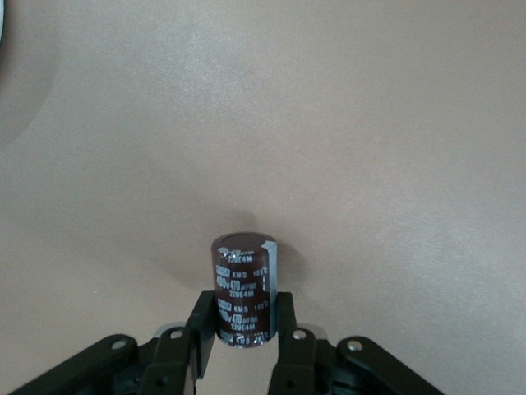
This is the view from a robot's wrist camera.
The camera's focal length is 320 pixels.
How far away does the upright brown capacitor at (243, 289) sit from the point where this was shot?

Approx. 13.5 centimetres

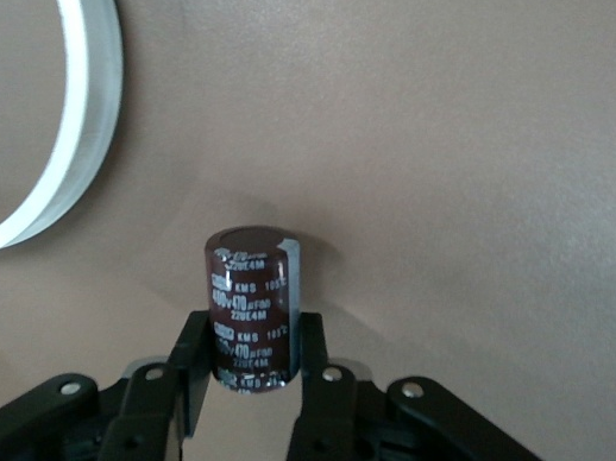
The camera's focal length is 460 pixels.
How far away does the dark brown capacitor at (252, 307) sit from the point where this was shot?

Approx. 13.7 centimetres

